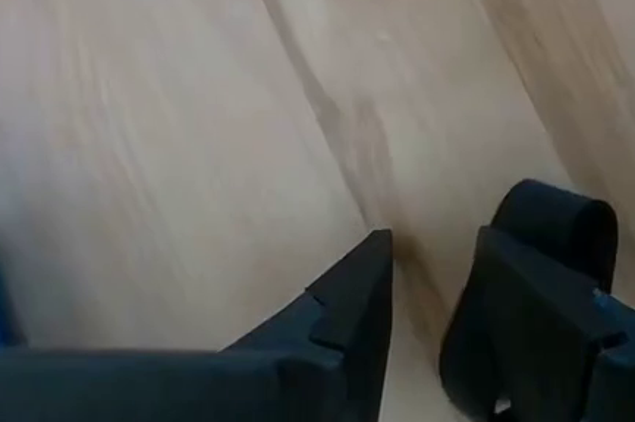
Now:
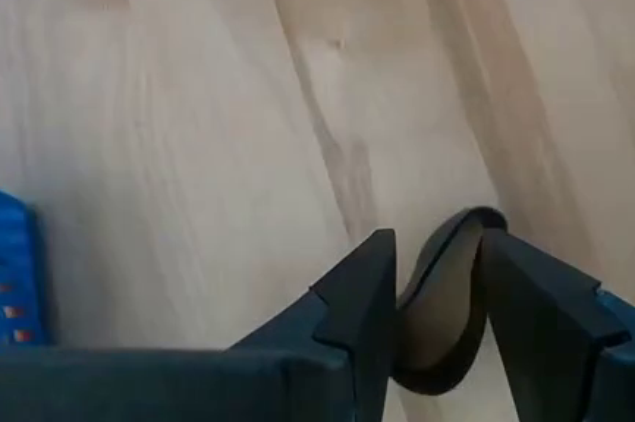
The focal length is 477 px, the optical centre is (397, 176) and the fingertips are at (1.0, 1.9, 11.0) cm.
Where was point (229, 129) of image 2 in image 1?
[194, 103]
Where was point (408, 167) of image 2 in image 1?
[432, 119]
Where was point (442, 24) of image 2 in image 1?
out of view
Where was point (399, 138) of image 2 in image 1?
[415, 82]
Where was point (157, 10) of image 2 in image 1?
out of view
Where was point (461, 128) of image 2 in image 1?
[498, 57]
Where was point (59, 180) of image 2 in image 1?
[3, 196]
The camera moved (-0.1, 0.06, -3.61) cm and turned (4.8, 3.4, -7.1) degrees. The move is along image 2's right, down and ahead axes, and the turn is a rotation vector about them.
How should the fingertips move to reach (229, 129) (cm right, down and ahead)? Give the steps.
Same point in image 1: (194, 103)
Lens distortion: small
With the camera's turn undone = (194, 103) rotated by (-4.8, -3.4, 7.1) degrees = (171, 115)
Parallax in x = 171 - 229 = -58 px
Pixels from centre = 171 - 397 = -226 px
Depth = (focal length * move right - pixels from centre * move ahead) / parallax = (477 * (-0.1) - (-226) * (-3.61)) / (-58) = (-47.7 - 815.86) / (-58) = -863.56 / (-58) = 14.9 cm
Right of the camera = (x - centre x) * depth / focal length = (229 - 397) * 14.9 / 477 = -5.2 cm
Down from the camera = (y - centre y) * depth / focal length = (129 - 176) * 14.9 / 477 = -1.5 cm
Offset = (right, down, depth) - fingertips = (-5.2, -1.5, 14.9) - (1.0, 1.9, 11.0) = (-6.2, -3.4, 3.9) cm
Would the fingertips close on that exact spot? no
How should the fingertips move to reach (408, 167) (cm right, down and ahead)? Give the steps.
Same point in image 1: (432, 119)
Lens distortion: small
With the camera's turn undone = (432, 119) rotated by (-4.8, -3.4, 7.1) degrees = (408, 162)
Parallax in y = 162 - 167 = -5 px, too small to triangulate
Depth: about 14.9 cm
Right of the camera = (x - centre x) * depth / focal length = (408 - 397) * 14.9 / 477 = 0.3 cm
Down from the camera = (y - centre y) * depth / focal length = (167 - 176) * 14.9 / 477 = -0.3 cm
Offset = (right, down, depth) - fingertips = (0.3, -0.3, 14.9) - (1.0, 1.9, 11.0) = (-0.7, -2.2, 3.9) cm
Would the fingertips close on that exact spot? no
